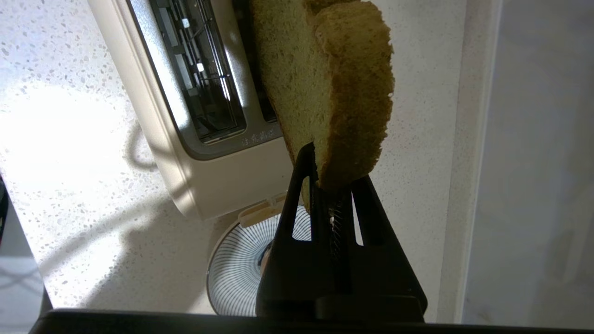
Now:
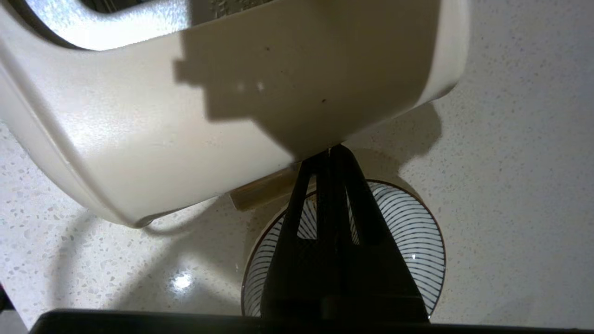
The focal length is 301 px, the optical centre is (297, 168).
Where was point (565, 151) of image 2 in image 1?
[422, 192]
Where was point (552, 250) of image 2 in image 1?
[409, 255]
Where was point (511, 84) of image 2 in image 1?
[393, 148]
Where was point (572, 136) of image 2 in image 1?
[427, 183]
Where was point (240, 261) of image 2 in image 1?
[208, 249]
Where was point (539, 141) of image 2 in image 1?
[407, 185]
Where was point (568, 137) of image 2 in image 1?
[424, 183]
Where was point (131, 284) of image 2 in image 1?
[129, 261]
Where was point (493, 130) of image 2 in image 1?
[379, 175]
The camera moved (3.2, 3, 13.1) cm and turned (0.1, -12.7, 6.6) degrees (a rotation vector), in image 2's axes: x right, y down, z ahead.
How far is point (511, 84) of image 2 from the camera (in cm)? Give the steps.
Same point in image 1: (393, 148)
Lens distortion: small
Corrected for the turn = (393, 148) rotated by (-0.1, 12.7, -6.6) degrees = (470, 130)
Parallax in y = 130 - 84 = 46 px
Pixels from centre = 130 - 168 = -38 px
Depth = (focal length · move down - pixels from centre · move ahead) / parallax = (301 · 3 - (-38) · 13.1) / 46 = (903 - (-497.8)) / 46 = 1400.8 / 46 = 30.5 cm
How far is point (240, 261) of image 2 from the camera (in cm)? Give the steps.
Same point in image 1: (208, 249)
Lens distortion: small
Corrected for the turn = (208, 249) rotated by (-0.1, 12.7, -6.6) degrees = (286, 252)
Parallax in x = 286 - 240 = 46 px
Pixels from centre = 286 - 297 = -11 px
Depth = (focal length · move right - pixels from centre · move ahead) / parallax = (301 · 3.2 - (-11) · 13.1) / 46 = (963.2 - (-144.1)) / 46 = 1107.3 / 46 = 24.1 cm
